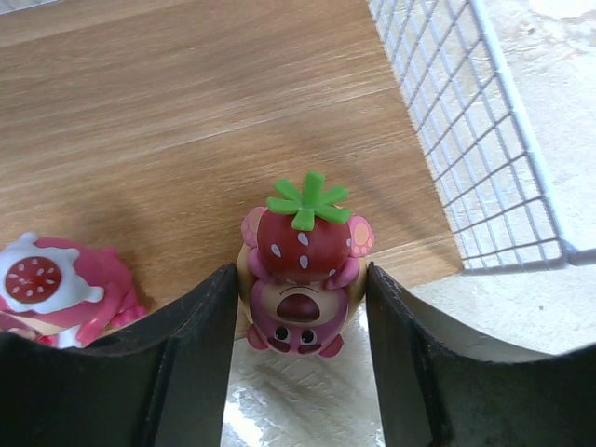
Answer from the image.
Q1. Please tell me whether the bottom board at 185,113 or the spot at 460,430 is farther from the camera.
A1. Of the bottom board at 185,113 and the spot at 460,430, the one sitting further away is the bottom board at 185,113.

Q2. Depth to the spot at 154,197, please. Answer in centimetres.
A2. Relative to the camera, the spot at 154,197 sits at a depth of 17.2 cm.

Q3. Depth to the spot at 276,401, please. Answer in centimetres.
A3. The camera's distance to the spot at 276,401 comes out to 16.9 cm.

Q4. Ranking the spot at 173,60 and the spot at 125,280 by distance from the camera, which comes out farther?
A4. Between the spot at 173,60 and the spot at 125,280, the one lying at greater depth is the spot at 173,60.

